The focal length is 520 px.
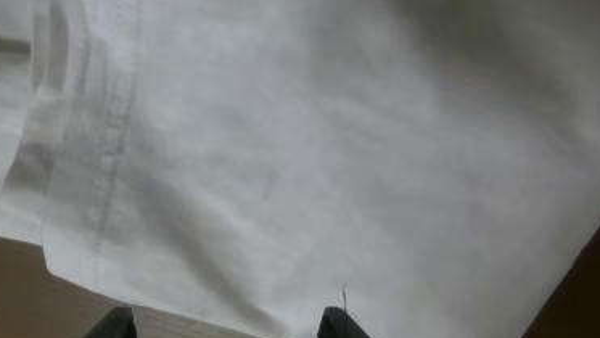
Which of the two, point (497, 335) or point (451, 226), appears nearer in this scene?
point (451, 226)

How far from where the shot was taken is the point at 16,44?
17.4cm

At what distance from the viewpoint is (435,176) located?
0.183 m

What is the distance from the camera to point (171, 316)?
0.228m

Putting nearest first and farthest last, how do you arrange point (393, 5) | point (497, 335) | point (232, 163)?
point (393, 5)
point (232, 163)
point (497, 335)

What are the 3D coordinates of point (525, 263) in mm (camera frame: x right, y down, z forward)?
(79, 33, 198)

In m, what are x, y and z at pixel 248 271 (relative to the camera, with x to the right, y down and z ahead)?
(-0.020, 0.038, 0.197)

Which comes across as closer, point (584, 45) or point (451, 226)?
point (584, 45)

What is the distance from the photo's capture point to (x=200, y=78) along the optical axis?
170 millimetres

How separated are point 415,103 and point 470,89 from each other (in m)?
0.017

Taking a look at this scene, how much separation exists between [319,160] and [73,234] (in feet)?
0.309

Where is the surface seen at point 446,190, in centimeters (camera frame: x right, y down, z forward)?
(4.9, 0.7, 18.6)

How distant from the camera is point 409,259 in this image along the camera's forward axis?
197 mm

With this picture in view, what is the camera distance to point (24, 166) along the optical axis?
0.182 meters

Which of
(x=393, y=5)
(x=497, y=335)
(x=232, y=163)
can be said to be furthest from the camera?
(x=497, y=335)

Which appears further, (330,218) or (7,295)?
(7,295)

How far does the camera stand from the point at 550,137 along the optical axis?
6.94 inches

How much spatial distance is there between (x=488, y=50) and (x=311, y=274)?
0.322 ft

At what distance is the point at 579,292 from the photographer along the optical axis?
207mm

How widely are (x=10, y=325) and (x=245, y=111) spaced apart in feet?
0.555

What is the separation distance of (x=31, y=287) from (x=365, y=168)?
16.2 centimetres

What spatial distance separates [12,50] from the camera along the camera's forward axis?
174mm

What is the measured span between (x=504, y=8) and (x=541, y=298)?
108 millimetres
